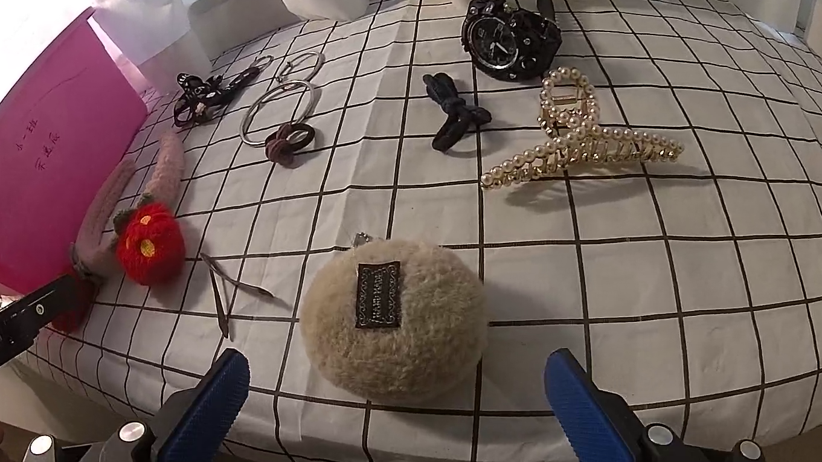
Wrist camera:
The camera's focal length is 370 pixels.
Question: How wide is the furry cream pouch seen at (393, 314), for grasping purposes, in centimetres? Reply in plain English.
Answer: The real width of the furry cream pouch seen at (393, 314) is roughly 7.3 cm.

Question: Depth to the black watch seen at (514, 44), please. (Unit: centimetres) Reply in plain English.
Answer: From the viewpoint of this photo, the black watch seen at (514, 44) is 19.6 cm away.

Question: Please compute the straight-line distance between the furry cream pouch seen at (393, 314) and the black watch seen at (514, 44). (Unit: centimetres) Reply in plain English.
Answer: Between the furry cream pouch seen at (393, 314) and the black watch seen at (514, 44), the distance is 18.2 cm.

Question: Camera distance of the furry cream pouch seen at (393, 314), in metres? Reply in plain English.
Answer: In this image, the depth of the furry cream pouch seen at (393, 314) is roughly 0.128 m.

